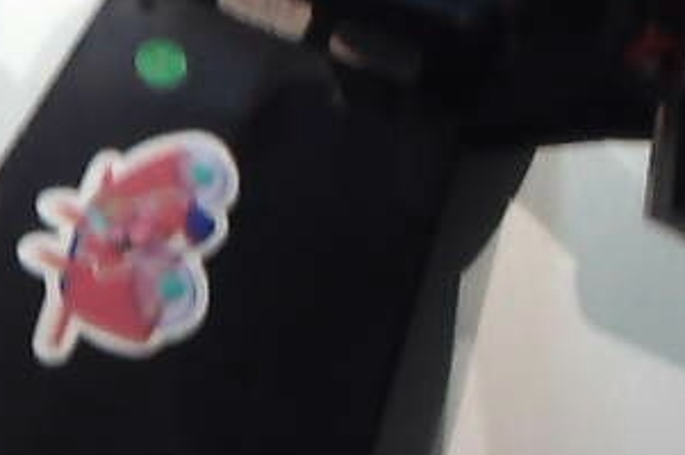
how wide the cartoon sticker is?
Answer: Around 36 millimetres, I'd say.
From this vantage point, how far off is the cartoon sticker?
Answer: 183 millimetres or so.
